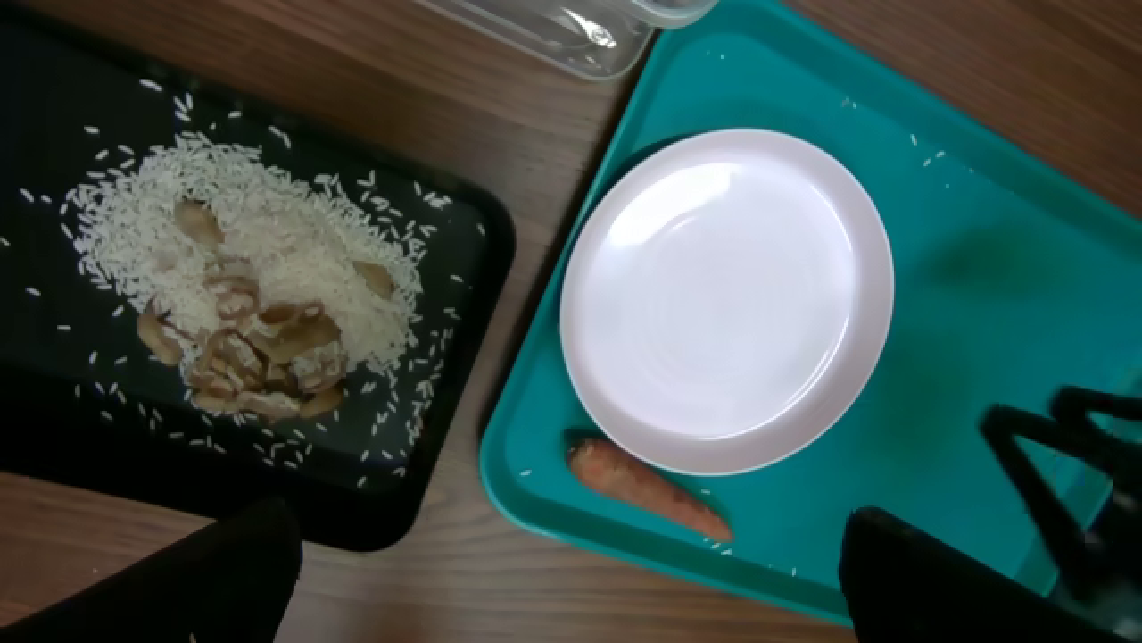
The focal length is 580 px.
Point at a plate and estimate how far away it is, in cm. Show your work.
Position in the image: (727, 295)
Opposite edges: (728, 129), (728, 474)
Size in pixels = 474 - 129 = 345 px
Actual size ≈ 19.1 cm
Depth = focal length × actual size / size in pixels = 580 × 19.1 / 345 = 32.1 cm
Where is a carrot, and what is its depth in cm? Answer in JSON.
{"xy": [648, 488], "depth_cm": 32.0}
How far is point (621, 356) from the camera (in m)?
0.319
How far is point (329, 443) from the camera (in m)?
0.304
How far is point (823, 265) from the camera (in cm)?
32.6
